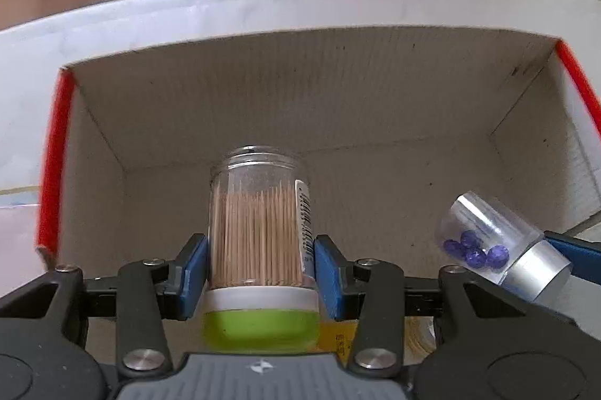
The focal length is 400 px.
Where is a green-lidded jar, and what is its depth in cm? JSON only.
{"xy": [260, 300], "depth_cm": 12.3}
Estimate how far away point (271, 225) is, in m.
0.141
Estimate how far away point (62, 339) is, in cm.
6.1
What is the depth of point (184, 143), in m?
0.233
